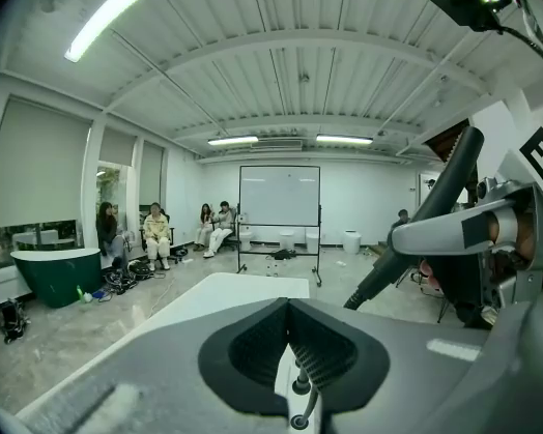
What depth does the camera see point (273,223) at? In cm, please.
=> 222.4 centimetres
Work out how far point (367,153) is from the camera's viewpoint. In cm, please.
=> 357.1 centimetres
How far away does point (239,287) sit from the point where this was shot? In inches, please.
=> 42.3 inches
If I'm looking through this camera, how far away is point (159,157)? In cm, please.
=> 320.9 centimetres
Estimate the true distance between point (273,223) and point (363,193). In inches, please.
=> 115.7 inches
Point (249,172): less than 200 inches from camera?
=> Yes
